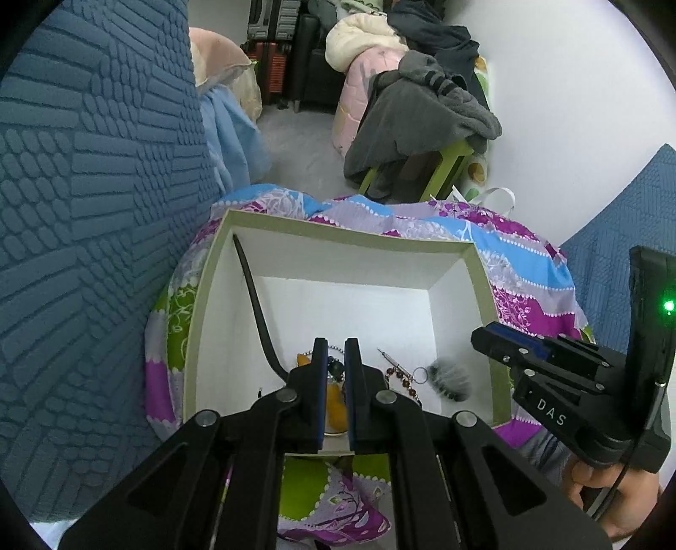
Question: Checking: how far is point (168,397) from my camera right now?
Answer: Roughly 14.0 centimeters from the viewpoint.

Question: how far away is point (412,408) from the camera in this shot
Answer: 6.8 centimeters, roughly.

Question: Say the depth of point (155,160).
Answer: Approximately 14.8 centimeters.

